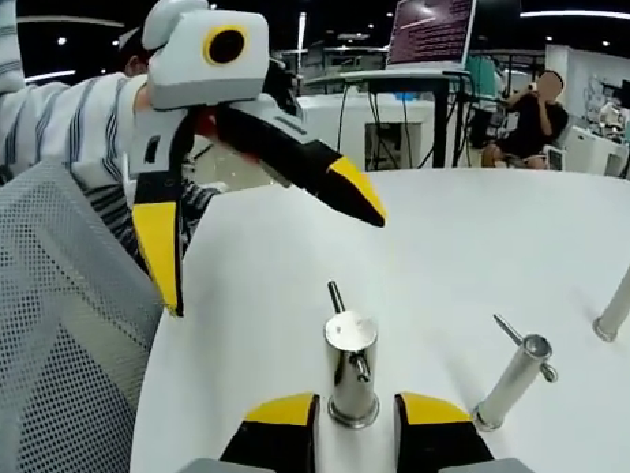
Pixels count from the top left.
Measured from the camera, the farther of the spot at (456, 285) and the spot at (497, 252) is the spot at (497, 252).
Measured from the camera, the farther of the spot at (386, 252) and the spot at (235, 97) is the spot at (386, 252).
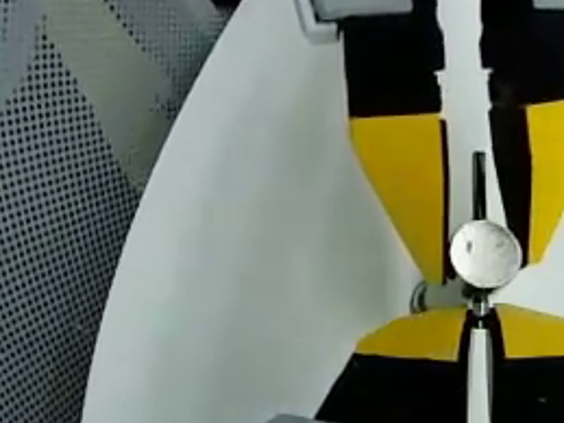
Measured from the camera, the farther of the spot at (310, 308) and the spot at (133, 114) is the spot at (133, 114).
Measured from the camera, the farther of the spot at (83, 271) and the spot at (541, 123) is the spot at (83, 271).
